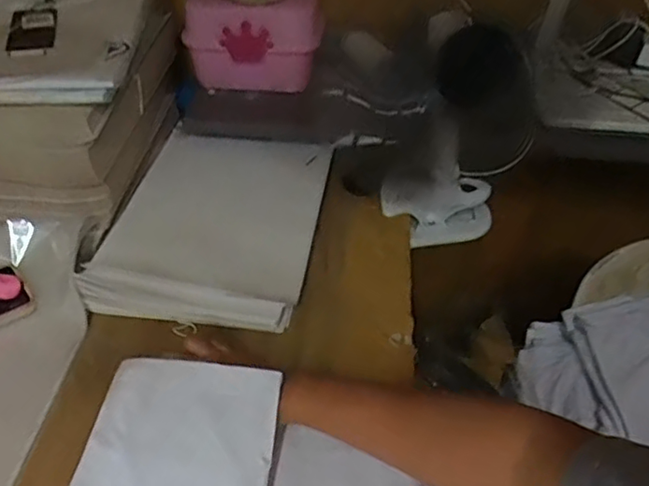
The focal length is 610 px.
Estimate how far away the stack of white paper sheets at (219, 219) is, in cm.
70.7
